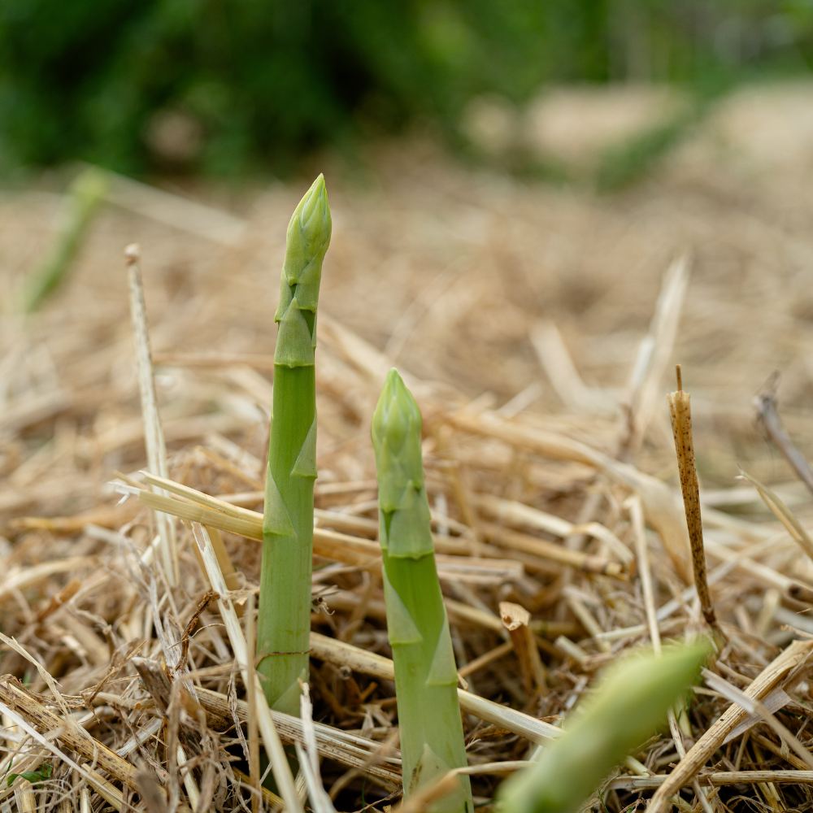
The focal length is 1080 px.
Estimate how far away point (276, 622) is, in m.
0.261
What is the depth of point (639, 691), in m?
0.197
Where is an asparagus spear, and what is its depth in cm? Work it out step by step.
Position in the image: (293, 463)
Edge pixels: (277, 707), (318, 179)
Size in pixels = √((318 − 277)² + (707 − 179)²) = 530 px
True size ≈ 12.5 cm
Depth = focal length × true size ÷ size in pixels = 1080 × 12.5 ÷ 530 = 25.5 cm
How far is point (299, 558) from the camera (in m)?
0.259
